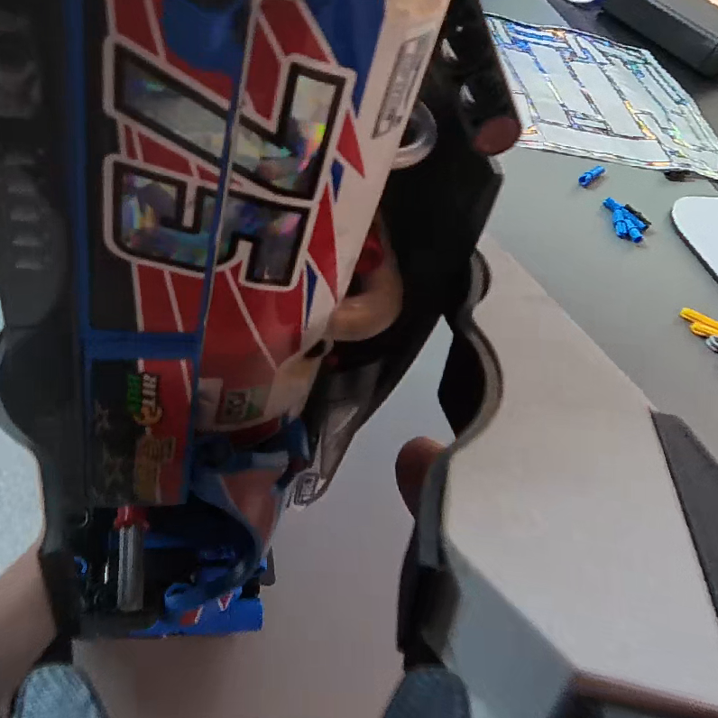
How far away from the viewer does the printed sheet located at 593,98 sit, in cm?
48.1 cm
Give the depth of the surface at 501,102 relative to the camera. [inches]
3.9 in
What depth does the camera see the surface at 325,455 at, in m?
0.137 m
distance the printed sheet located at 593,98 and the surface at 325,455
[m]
0.420 m
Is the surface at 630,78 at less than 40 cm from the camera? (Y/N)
N
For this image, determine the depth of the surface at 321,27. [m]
0.072 m
